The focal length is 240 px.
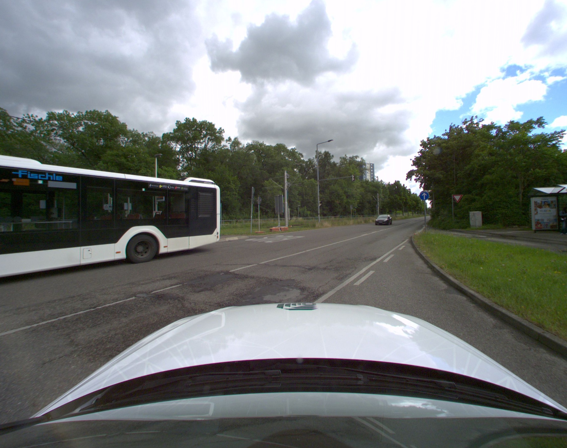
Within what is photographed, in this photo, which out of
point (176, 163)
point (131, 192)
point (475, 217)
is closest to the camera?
point (131, 192)

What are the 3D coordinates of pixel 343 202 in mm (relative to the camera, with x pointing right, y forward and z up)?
(17569, 68968, 6139)

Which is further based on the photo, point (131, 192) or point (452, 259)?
point (131, 192)

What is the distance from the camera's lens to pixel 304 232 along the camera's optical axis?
20499mm

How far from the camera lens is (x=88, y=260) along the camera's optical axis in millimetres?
7103

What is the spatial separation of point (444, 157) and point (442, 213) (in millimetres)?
7031

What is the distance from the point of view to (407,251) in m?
9.66

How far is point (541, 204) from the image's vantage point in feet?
46.6

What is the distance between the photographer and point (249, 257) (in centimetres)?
911

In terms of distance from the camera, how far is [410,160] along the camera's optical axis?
34.7m

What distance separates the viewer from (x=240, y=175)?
60615 mm

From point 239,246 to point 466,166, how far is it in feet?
92.0

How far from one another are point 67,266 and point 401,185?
69.6 metres

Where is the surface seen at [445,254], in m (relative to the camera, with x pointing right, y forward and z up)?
(5.26, 7.64, -0.97)

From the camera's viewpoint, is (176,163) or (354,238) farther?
(176,163)

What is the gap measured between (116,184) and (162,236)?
2.18 m

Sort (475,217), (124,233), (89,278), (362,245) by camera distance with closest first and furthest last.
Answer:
(89,278), (124,233), (362,245), (475,217)

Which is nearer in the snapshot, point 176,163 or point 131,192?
point 131,192

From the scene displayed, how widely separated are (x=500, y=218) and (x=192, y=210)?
22822 millimetres

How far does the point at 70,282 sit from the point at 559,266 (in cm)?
1160

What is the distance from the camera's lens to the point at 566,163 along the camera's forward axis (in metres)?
17.8

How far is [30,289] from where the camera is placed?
5.68 metres

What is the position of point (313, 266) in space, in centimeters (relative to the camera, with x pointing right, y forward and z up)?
(90, 727, -124)
